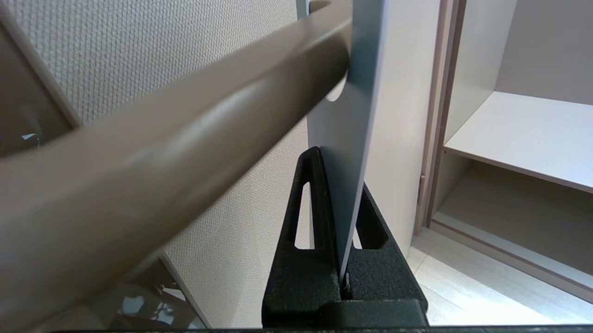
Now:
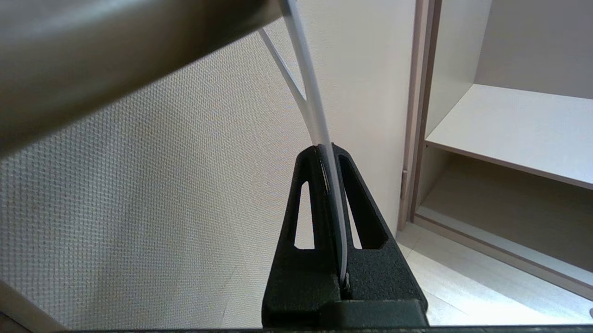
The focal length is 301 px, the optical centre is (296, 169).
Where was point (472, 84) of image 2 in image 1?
[492, 91]
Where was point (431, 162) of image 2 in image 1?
[449, 168]
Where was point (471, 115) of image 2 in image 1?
[490, 122]
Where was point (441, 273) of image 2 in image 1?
[455, 278]
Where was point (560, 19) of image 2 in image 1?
[586, 28]
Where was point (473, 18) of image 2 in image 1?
[496, 26]
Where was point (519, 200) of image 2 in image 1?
[536, 209]
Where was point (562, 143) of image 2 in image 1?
[583, 153]
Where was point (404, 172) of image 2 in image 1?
[421, 177]
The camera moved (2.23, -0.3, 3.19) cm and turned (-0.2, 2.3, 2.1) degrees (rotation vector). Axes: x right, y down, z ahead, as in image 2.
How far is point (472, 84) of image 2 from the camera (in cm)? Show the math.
Match in image 1: (492, 91)
Lens distortion: small
With the camera's turn undone = (492, 91) rotated by (0.2, -2.3, -2.1) degrees = (472, 85)
Disparity in y = 85 - 84 = 1 px, too small to triangulate
Depth: about 111.6 cm
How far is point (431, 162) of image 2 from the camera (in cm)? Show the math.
Match in image 1: (449, 168)
Lens distortion: small
With the camera's turn undone = (449, 168) rotated by (0.2, -2.3, -2.1) degrees = (434, 162)
Disparity in x = 434 - 431 = 3 px, too small to triangulate
Depth: about 102.7 cm
